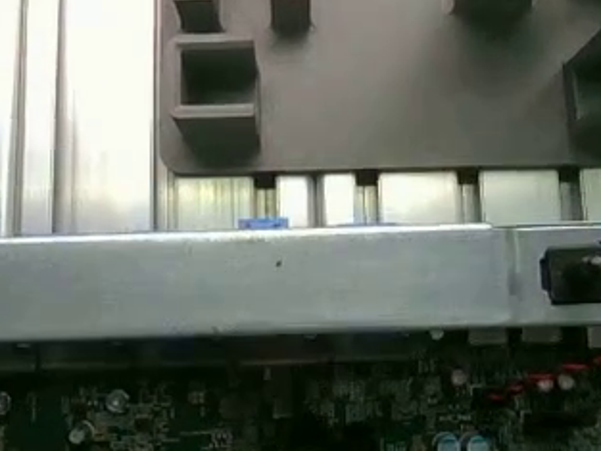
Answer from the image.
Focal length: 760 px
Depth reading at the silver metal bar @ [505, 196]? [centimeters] 29.7
